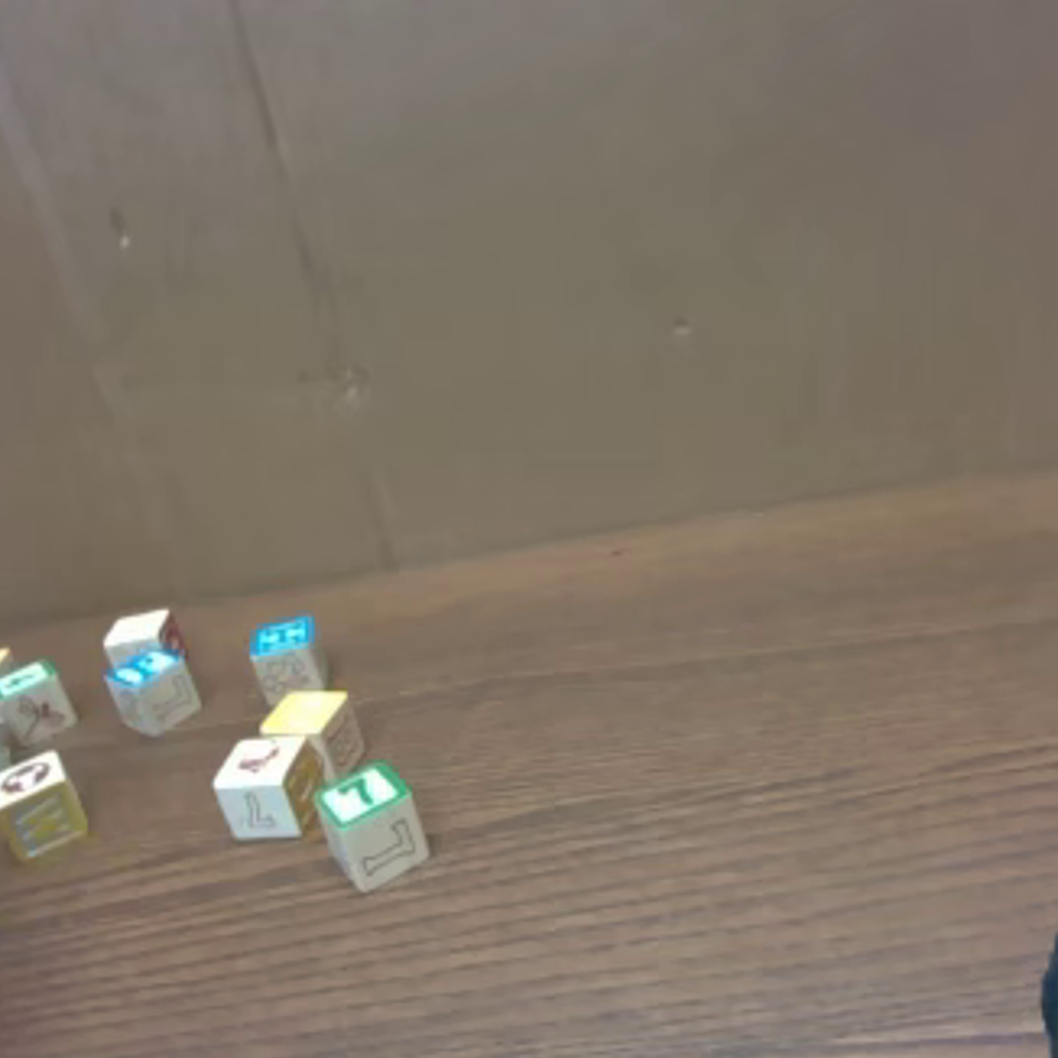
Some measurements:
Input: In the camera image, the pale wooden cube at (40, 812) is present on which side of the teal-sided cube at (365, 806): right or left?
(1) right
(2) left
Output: (2) left
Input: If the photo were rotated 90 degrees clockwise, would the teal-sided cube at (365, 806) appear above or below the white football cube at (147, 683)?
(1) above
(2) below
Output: (2) below
